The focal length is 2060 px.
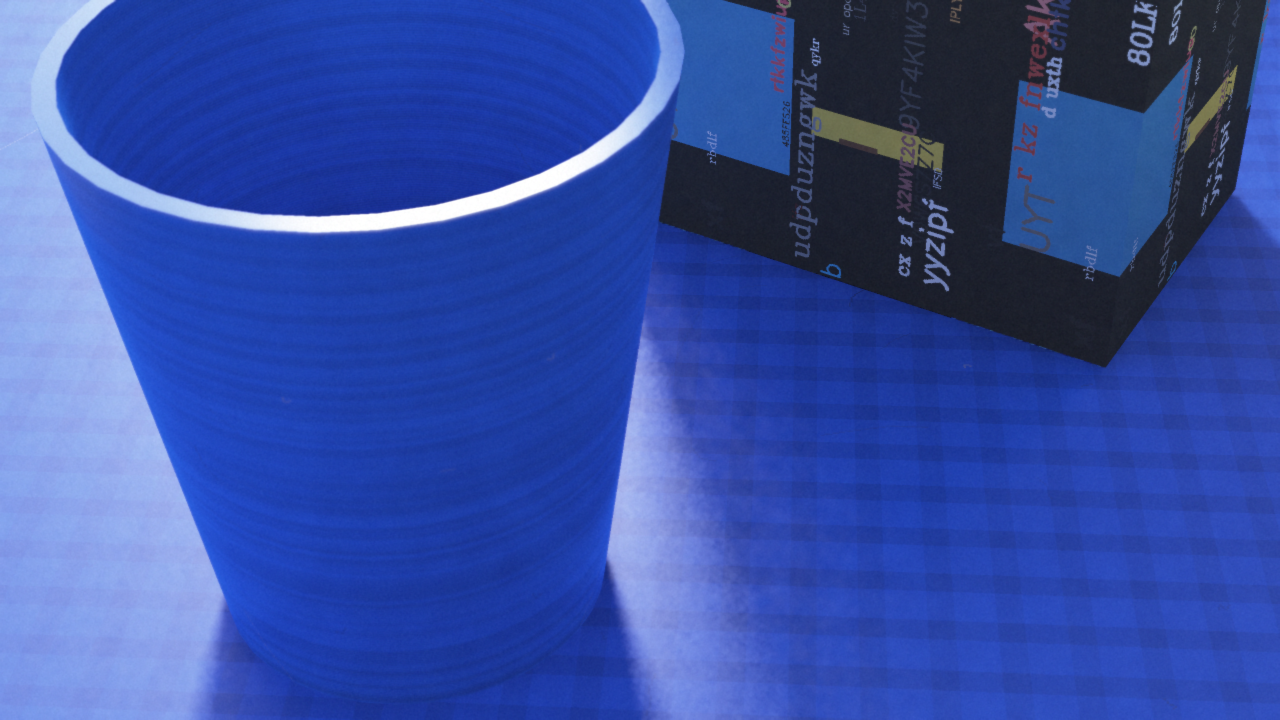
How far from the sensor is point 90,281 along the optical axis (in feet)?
1.243

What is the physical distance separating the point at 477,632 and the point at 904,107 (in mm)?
121

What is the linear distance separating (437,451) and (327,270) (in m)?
0.034

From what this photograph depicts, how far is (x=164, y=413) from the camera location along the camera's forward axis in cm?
26.8

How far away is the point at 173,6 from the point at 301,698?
0.099 m

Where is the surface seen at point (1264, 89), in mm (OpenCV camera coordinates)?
(130, -56, 429)

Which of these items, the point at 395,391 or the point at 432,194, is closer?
the point at 395,391

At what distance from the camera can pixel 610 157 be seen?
24.2 centimetres

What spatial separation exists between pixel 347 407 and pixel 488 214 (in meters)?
0.033

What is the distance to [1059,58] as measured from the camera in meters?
0.325

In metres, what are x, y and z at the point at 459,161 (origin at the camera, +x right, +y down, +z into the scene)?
(-0.027, -0.030, 0.310)

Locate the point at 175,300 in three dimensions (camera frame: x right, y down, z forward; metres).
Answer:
(-0.055, -0.007, 0.244)

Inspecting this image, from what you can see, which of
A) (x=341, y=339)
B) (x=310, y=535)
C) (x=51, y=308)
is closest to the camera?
(x=341, y=339)

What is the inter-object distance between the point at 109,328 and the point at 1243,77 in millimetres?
209

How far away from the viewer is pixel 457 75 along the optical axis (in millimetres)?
303

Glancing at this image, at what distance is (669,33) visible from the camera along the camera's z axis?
266mm

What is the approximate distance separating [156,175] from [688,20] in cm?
11.1

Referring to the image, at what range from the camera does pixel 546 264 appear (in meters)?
0.244

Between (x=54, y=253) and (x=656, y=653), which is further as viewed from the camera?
(x=54, y=253)

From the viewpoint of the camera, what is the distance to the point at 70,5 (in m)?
0.467

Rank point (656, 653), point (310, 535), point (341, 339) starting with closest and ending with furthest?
point (341, 339)
point (310, 535)
point (656, 653)

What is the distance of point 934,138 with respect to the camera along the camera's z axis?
34.6 cm

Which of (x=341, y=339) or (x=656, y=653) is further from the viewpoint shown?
(x=656, y=653)
